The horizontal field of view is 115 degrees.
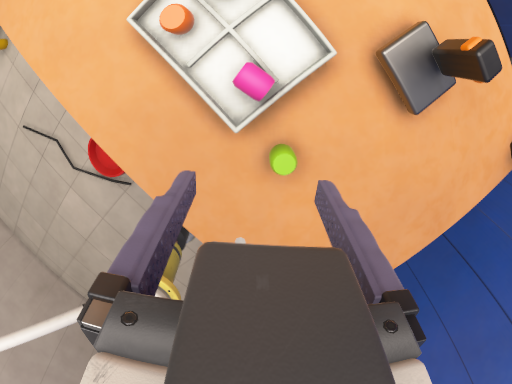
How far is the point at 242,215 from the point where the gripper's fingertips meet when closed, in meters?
0.334

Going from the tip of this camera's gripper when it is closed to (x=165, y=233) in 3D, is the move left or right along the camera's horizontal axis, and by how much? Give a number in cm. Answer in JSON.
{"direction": "left", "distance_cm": 4.0}

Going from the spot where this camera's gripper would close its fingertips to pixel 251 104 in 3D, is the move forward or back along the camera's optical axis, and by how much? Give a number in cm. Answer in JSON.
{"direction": "forward", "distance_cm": 21.5}

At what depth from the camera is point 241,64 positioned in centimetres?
35.4

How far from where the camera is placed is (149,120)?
1.340ft

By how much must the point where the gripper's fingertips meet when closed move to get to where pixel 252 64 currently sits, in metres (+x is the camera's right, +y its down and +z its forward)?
(-0.005, -0.175, 0.158)

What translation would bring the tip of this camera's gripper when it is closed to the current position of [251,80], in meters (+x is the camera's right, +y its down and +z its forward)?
(-0.007, -0.149, 0.158)

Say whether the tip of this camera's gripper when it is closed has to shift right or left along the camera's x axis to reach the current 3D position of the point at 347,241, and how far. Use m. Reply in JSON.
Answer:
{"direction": "right", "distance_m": 0.041}

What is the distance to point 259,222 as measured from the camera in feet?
1.658

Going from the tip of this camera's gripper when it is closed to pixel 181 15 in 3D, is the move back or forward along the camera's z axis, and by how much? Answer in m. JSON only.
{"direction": "forward", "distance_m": 0.107}

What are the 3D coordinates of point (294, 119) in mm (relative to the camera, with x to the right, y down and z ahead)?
(65, -122, 412)

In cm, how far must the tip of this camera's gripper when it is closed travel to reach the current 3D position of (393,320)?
12.4

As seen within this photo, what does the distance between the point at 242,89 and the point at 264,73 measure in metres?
0.039

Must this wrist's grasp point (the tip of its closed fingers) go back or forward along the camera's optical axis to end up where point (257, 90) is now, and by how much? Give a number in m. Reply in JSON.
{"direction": "forward", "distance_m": 0.166}

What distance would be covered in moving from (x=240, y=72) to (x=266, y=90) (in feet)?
0.145

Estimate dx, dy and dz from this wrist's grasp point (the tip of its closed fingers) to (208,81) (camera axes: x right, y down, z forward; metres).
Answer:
(-0.074, -0.168, 0.197)

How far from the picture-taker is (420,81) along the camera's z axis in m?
0.332

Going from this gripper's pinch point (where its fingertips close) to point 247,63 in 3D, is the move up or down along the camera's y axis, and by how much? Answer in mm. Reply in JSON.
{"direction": "up", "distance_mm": 177}

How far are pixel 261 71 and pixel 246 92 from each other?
3.7 centimetres

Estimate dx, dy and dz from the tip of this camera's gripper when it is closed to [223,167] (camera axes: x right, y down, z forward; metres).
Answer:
(-0.058, -0.040, 0.283)
